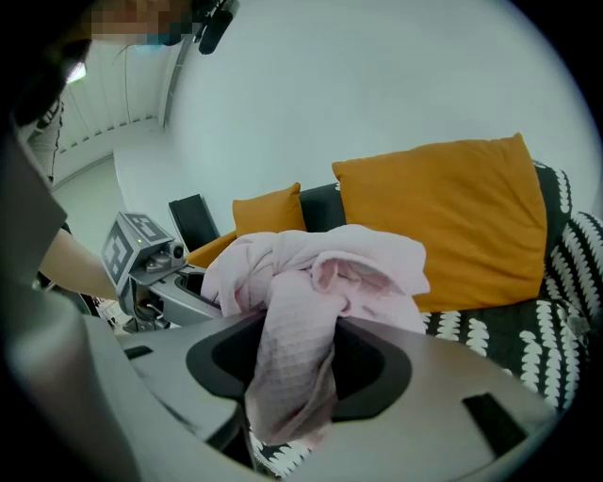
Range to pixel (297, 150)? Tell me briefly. Roughly 56.7cm from the viewpoint.
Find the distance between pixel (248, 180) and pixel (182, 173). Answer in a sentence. It comes to 170.4cm.
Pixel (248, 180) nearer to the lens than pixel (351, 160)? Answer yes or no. no
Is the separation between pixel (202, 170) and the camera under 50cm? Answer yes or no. no
